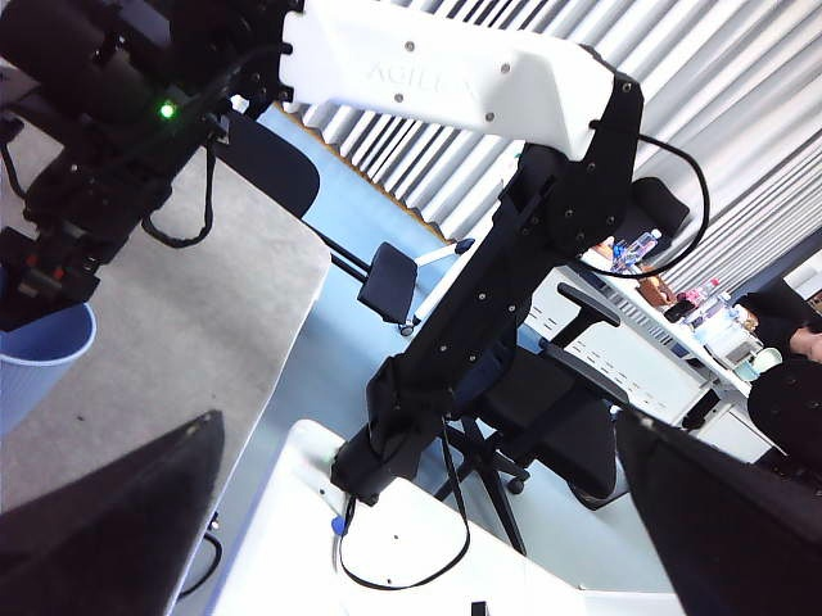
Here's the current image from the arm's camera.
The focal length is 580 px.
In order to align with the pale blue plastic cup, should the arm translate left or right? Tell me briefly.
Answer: I'm going with left.
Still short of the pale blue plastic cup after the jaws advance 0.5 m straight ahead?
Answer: No.
